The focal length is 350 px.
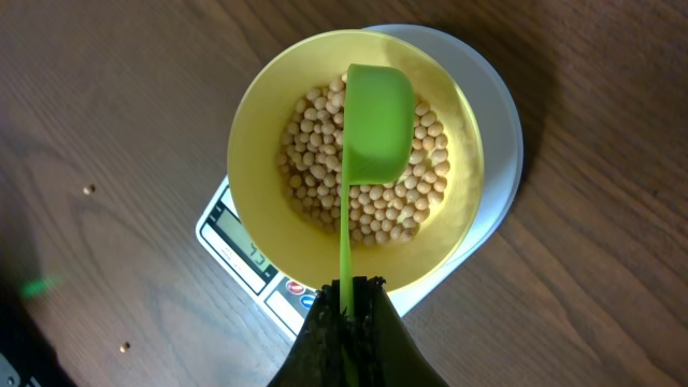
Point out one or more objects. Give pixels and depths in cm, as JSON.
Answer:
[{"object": "green scoop", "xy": [376, 119], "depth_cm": 11.3}]

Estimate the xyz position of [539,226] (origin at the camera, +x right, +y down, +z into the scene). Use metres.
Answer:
(0.120, 0.021, 0.209)

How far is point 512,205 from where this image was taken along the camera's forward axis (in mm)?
212

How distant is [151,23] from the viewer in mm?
275

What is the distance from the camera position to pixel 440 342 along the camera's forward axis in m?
0.237

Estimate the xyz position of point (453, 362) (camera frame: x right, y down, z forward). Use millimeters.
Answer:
(76, 116, 236)

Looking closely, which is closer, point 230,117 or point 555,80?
point 555,80

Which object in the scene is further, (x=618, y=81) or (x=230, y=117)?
(x=230, y=117)

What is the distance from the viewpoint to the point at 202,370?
0.305 meters

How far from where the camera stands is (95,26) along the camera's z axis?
292 millimetres

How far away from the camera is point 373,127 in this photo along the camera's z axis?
113 mm

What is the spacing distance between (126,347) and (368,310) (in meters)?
0.355

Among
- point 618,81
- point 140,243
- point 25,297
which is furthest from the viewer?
point 25,297

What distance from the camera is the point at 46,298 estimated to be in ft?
1.176

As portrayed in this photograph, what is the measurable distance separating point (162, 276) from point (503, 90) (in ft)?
0.983

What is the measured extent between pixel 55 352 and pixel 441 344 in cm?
39.7

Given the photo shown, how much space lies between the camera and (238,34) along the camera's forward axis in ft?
0.831

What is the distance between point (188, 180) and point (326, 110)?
0.509 ft
